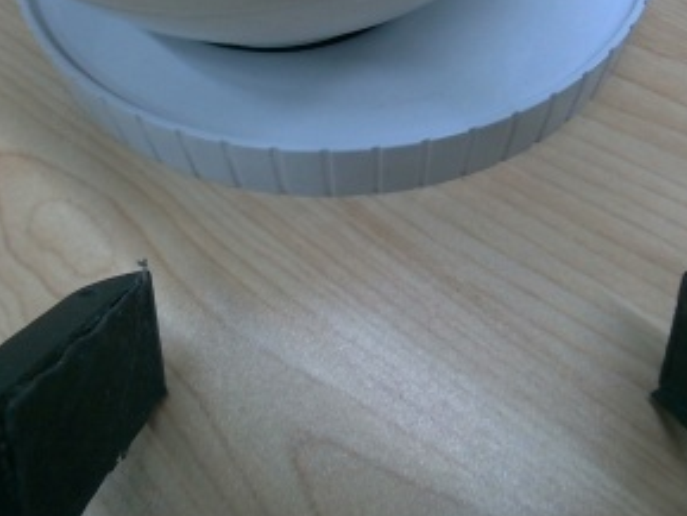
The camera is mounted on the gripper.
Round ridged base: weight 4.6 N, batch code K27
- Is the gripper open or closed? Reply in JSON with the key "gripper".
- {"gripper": "open"}
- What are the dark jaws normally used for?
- gripping objects
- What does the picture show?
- A pale, round base with a ridged edge and a curved white object on it rests on a light wood-grain surface, in front of two dark gripper fingers.
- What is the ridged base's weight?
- 4.6 N
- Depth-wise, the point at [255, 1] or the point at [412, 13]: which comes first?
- The point at [255, 1].
